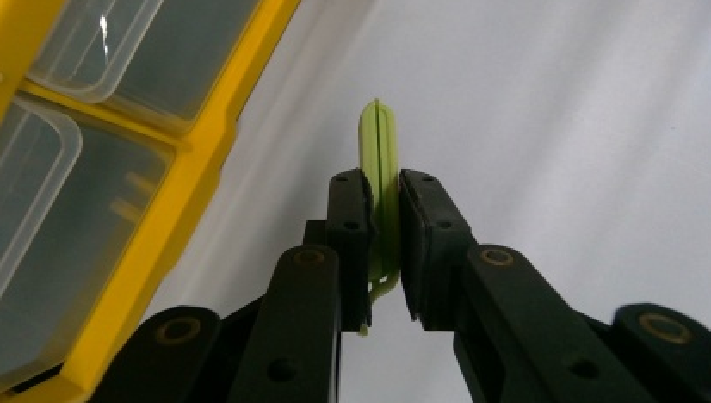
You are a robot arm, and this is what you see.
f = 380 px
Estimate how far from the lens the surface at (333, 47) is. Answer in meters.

0.195 m

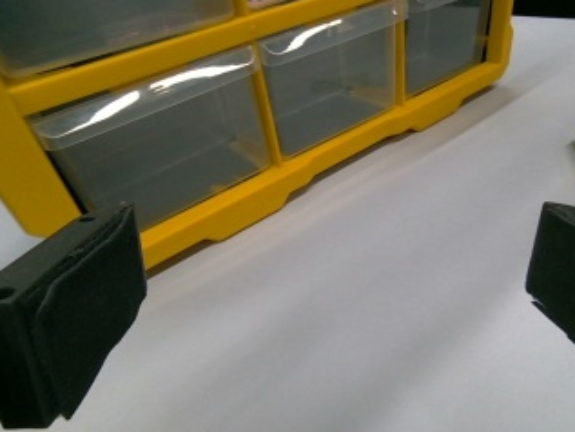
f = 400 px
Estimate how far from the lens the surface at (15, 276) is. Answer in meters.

0.064 m

